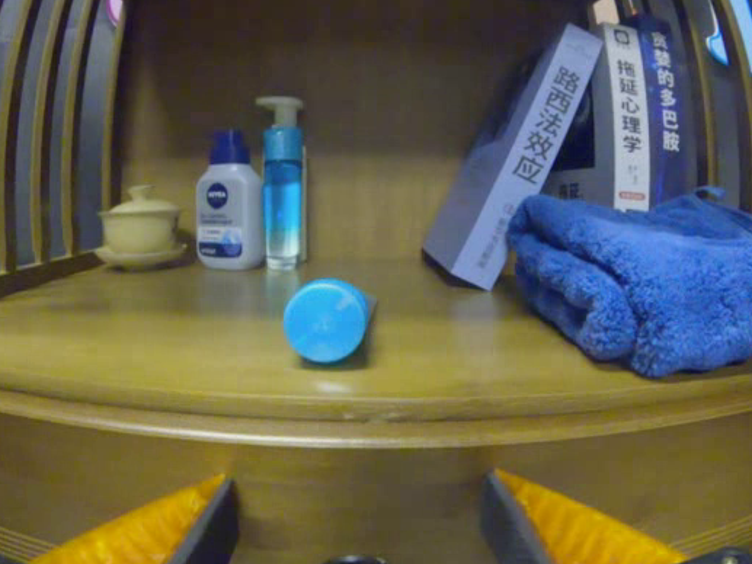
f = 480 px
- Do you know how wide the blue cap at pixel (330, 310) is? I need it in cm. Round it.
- Close to 3 centimeters.
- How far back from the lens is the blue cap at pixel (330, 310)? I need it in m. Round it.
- It's about 0.17 meters away.
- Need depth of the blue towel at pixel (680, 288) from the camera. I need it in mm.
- Depth: 151 millimeters.
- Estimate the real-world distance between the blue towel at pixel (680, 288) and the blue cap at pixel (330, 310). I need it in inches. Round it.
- approx 5 inches
